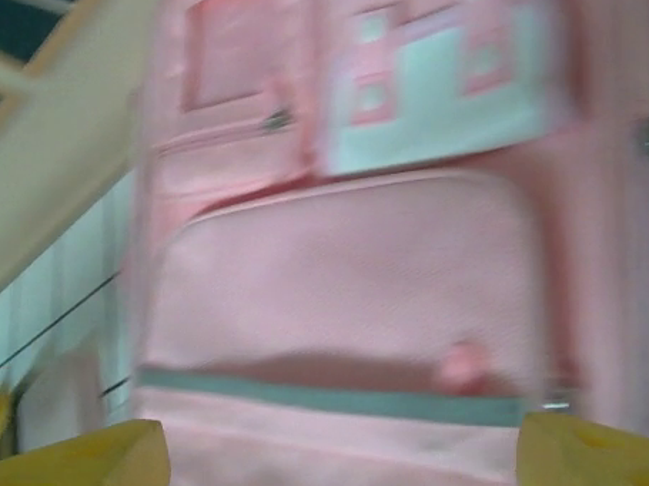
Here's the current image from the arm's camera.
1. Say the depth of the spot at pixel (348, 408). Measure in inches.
8.9in
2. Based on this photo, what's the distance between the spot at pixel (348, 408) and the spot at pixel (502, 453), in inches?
2.5in
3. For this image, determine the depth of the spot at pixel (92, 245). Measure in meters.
0.545m
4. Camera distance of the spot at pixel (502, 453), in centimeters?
18.8cm
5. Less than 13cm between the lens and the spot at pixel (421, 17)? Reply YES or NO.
NO
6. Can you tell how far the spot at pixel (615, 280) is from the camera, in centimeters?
18.2cm
